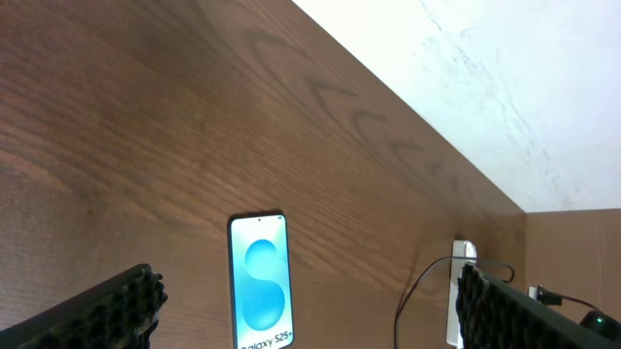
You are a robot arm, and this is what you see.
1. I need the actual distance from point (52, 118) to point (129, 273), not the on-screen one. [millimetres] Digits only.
257
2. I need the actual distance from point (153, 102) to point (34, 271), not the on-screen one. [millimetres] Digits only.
175
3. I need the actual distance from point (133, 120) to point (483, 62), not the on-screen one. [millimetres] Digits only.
488
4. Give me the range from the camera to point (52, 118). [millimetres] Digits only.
263
